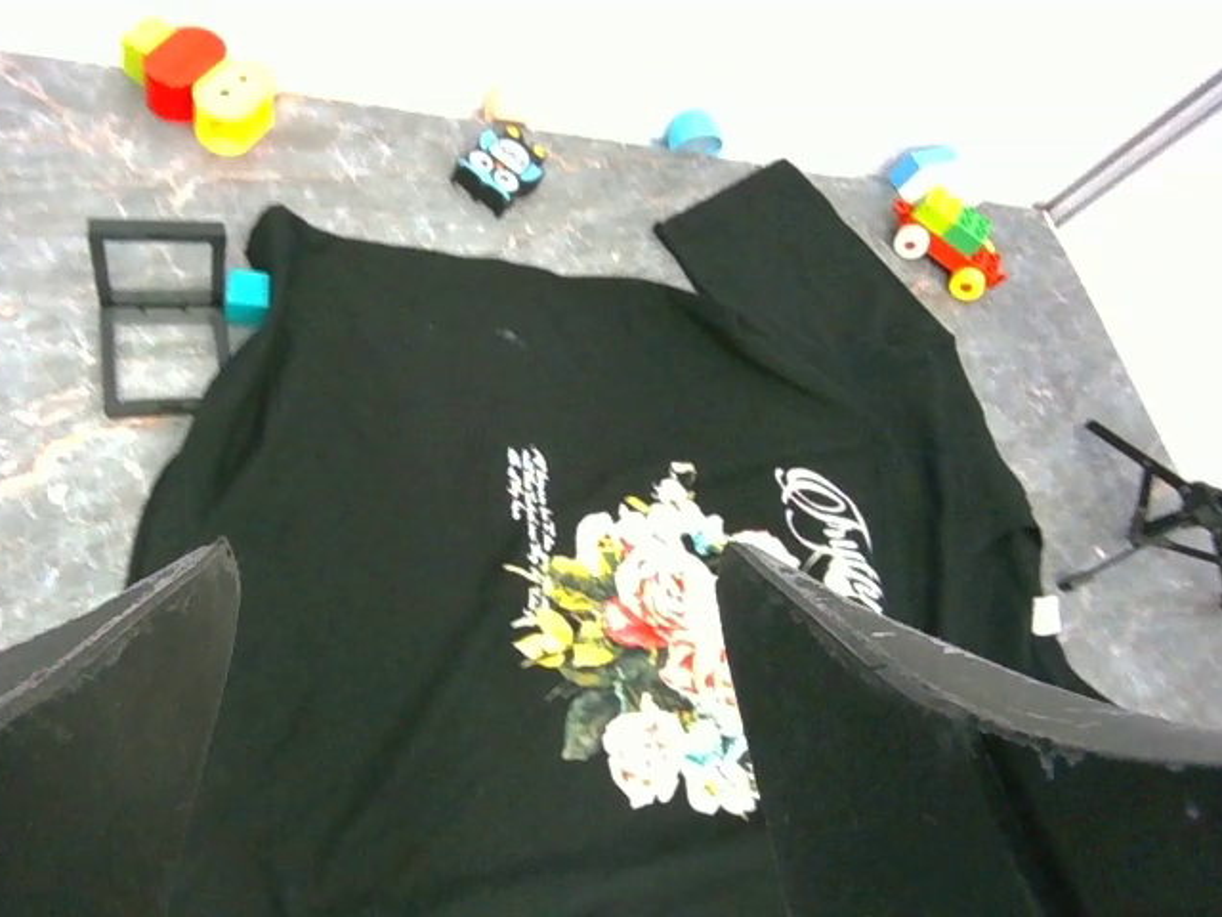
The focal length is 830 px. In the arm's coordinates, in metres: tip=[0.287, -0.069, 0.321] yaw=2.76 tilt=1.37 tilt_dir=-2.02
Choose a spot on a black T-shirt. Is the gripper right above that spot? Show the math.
Black T-shirt: at (495, 438)
Where the gripper would land: (301, 771)
Error right in the image ≈ 0.104 m
Error up in the image ≈ 0.205 m
Image right, in the arm's axes = (cos(yaw), sin(yaw)) = (cos(2.76), sin(2.76)) = (-0.928, 0.372)
Image up, in the arm's axes = (-sin(yaw), cos(yaw)) = (-0.372, -0.928)
Move = error right * image right + error up * image up = 0.104 * (-0.928, 0.372) + 0.205 * (-0.372, -0.928) = (-0.173, -0.152) m
New position = tip + move = (0.287, -0.069) + (-0.173, -0.152) = (0.114, -0.221) m
Length of the move = sqrt((-0.173)^2 + (-0.152)^2) = 0.230 m
Lined up (within 0.02 m)? 0.230 >= 0.02, so no
